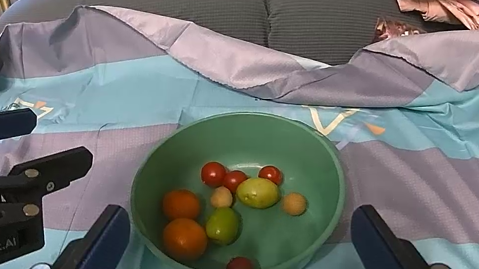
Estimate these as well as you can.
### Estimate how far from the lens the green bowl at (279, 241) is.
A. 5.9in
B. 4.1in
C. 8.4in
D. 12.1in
D

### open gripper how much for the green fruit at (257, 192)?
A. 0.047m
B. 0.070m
A

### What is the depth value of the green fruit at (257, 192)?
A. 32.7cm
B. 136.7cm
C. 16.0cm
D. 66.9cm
A

